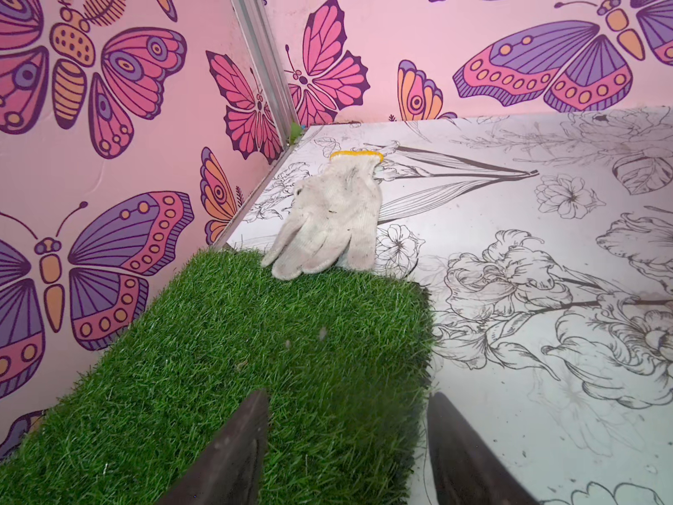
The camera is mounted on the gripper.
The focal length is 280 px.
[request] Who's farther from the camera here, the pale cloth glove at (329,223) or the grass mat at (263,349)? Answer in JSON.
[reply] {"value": "pale cloth glove"}
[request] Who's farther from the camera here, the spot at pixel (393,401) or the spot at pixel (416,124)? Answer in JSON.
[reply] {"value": "spot at pixel (416,124)"}
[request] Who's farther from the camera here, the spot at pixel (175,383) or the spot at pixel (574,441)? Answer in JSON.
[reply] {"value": "spot at pixel (175,383)"}
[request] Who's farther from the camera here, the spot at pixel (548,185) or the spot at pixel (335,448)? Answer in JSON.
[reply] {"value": "spot at pixel (548,185)"}
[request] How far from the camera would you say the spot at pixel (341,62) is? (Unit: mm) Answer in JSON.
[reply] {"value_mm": 433}
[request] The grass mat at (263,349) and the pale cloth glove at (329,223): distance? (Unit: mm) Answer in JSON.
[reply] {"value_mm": 146}
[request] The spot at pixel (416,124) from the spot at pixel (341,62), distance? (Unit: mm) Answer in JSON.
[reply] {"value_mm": 146}
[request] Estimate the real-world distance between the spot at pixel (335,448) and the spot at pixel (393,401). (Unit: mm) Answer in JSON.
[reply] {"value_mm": 45}
